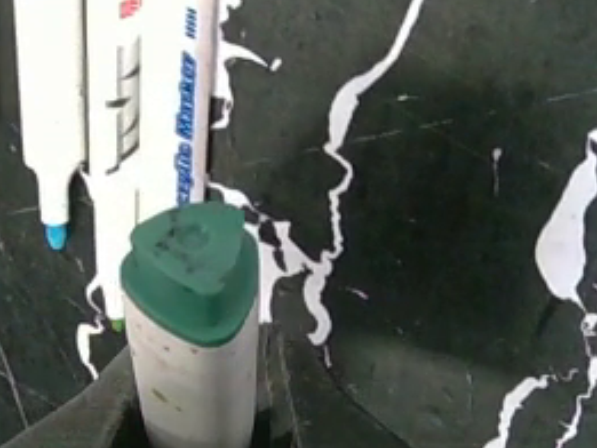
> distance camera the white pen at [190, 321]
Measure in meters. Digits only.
0.085
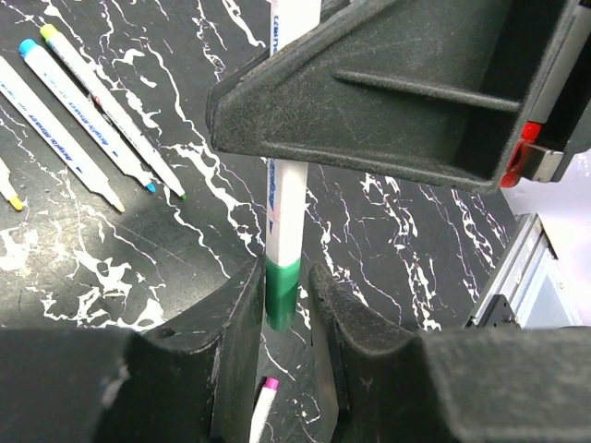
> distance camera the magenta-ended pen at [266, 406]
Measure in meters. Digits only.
0.257
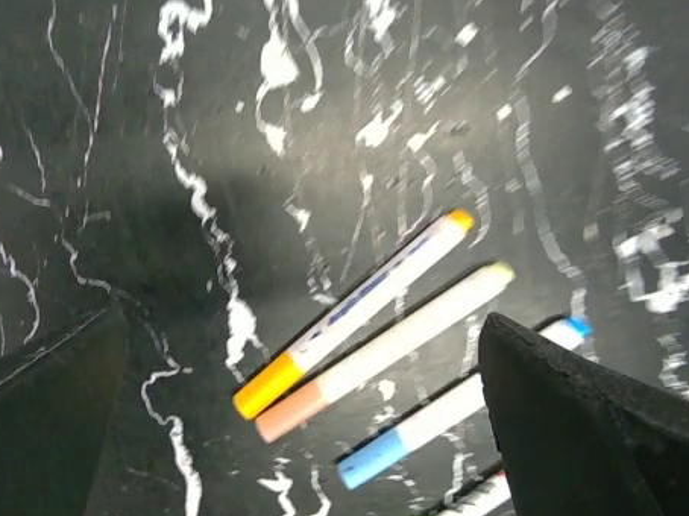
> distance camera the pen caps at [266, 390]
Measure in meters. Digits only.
0.243
